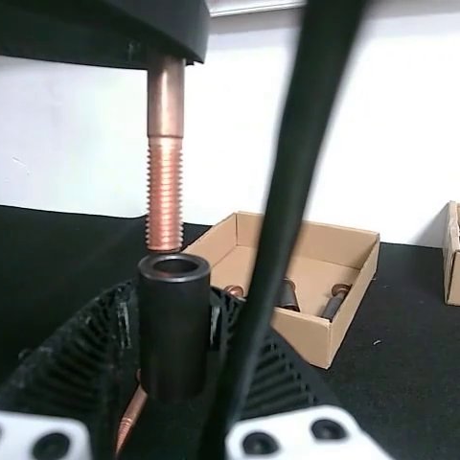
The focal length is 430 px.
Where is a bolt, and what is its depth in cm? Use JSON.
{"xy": [165, 183], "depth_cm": 11.4}
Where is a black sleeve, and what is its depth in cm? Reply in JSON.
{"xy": [172, 346], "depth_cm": 11.4}
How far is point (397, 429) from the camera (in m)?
0.255
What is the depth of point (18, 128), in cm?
62.5
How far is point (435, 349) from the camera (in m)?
0.311
